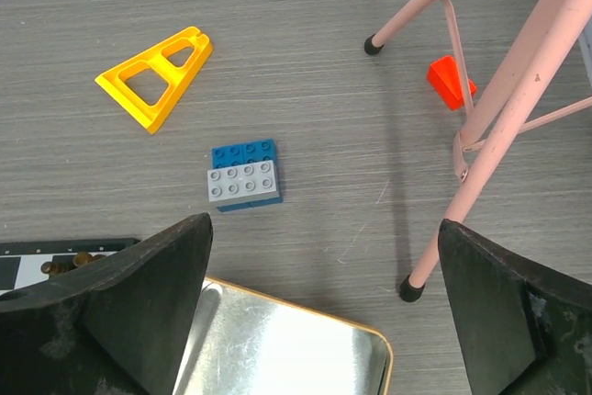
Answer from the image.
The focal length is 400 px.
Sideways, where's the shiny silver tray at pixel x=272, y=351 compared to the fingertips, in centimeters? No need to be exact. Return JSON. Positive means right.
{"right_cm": -5}
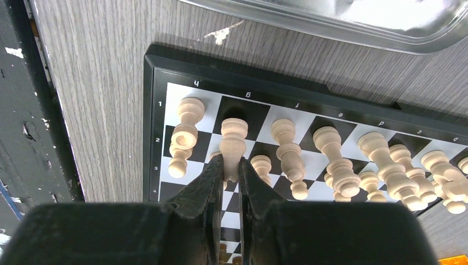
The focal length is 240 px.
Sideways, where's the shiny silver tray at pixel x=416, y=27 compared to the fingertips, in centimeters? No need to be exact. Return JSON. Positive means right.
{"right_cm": 11}
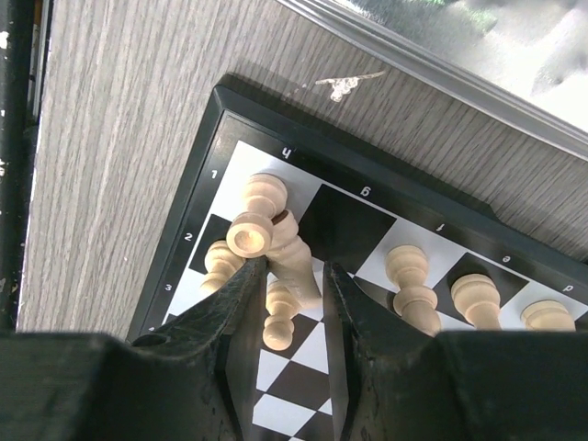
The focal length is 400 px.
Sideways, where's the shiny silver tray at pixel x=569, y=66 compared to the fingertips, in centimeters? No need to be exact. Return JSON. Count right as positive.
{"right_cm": 9}
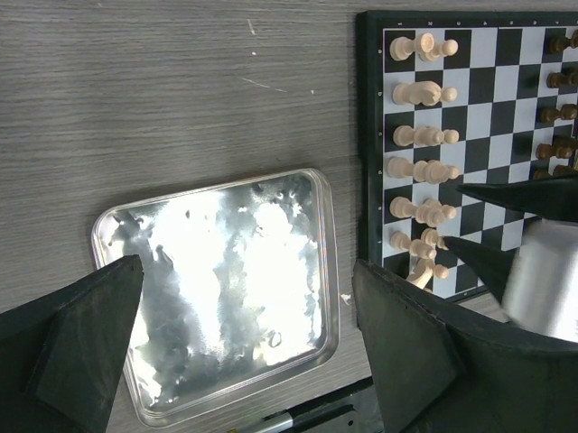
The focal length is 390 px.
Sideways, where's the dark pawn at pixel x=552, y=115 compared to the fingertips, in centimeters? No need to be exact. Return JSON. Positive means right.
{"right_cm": 31}
